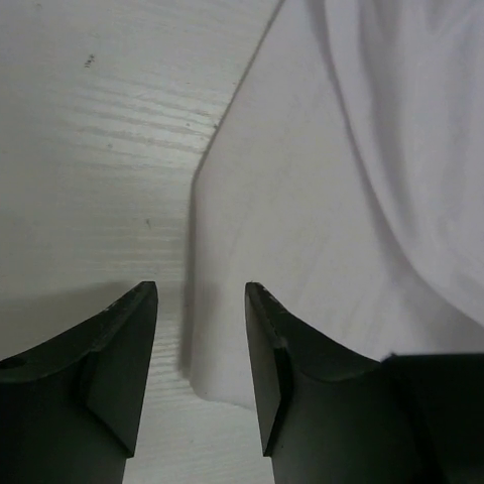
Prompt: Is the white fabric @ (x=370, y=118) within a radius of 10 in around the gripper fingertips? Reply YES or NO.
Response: YES.

